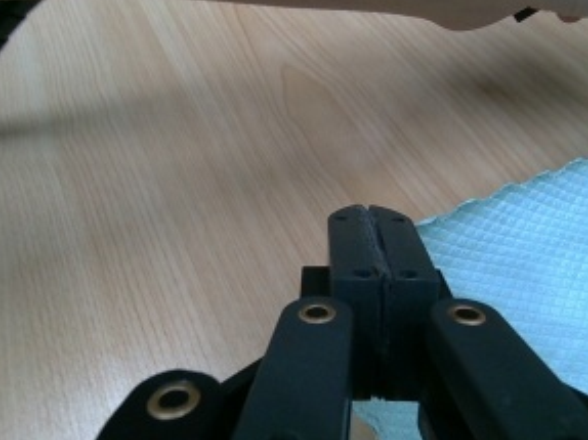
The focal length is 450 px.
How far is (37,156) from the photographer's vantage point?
18.3 centimetres

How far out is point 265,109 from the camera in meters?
0.195

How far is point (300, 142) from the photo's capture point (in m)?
0.184

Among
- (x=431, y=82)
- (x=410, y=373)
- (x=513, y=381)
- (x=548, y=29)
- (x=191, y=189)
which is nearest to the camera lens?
(x=513, y=381)

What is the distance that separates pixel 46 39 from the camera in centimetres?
22.3

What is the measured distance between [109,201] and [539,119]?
18.1 cm

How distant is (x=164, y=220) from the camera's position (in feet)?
0.540

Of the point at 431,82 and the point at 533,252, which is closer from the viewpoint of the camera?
the point at 533,252

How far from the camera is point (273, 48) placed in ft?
0.714

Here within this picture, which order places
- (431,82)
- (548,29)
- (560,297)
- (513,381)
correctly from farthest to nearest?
(548,29) → (431,82) → (560,297) → (513,381)

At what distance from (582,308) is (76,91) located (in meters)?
0.216

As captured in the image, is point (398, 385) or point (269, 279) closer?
point (398, 385)

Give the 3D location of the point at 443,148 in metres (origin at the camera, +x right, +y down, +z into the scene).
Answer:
(0.062, -0.030, 0.180)

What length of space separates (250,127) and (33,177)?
8.5 centimetres

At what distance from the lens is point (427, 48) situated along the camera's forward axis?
0.216m

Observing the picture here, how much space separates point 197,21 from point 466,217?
0.540 ft

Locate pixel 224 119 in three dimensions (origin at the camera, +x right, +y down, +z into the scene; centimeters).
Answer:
(-2.9, -4.2, 19.2)

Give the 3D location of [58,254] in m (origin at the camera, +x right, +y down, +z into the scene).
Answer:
(-0.080, 0.012, 0.158)

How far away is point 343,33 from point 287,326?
7.51 inches

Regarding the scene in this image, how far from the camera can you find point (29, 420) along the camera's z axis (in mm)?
129

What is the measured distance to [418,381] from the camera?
0.253 ft

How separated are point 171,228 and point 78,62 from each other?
0.349 ft
